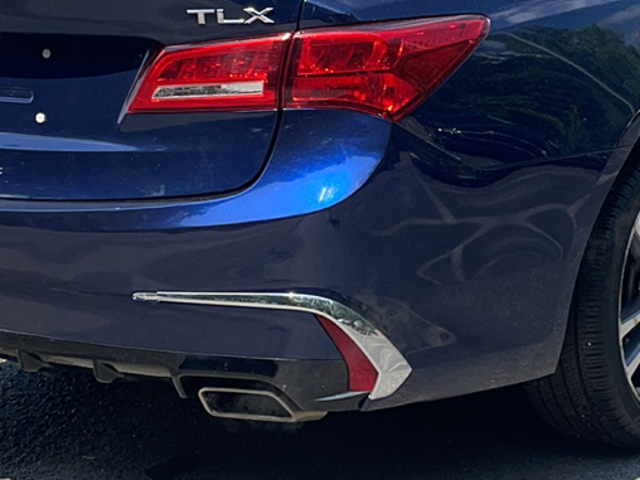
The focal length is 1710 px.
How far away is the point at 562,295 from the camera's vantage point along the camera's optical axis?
134 inches

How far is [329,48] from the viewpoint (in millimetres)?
3058

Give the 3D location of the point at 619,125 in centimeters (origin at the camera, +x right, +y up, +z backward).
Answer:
(61, 23, -345)

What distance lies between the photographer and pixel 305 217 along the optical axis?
304 cm

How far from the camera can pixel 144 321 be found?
318 centimetres

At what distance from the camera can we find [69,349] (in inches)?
129

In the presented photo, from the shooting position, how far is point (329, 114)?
306 centimetres

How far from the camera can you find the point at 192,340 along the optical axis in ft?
10.4

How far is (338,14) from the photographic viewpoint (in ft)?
10.1

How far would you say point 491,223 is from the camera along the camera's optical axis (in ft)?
10.6

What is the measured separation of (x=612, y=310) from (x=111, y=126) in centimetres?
108

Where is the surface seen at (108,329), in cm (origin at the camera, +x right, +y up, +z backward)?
(-39, -16, -322)

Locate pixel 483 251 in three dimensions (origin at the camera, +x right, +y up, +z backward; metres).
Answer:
(0.31, -0.02, -3.22)

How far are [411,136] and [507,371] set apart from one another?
0.56m

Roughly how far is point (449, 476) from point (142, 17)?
1198mm

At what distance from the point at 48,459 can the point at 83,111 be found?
0.95m

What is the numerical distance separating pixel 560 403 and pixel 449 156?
71 cm

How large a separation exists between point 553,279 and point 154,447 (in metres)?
1.06
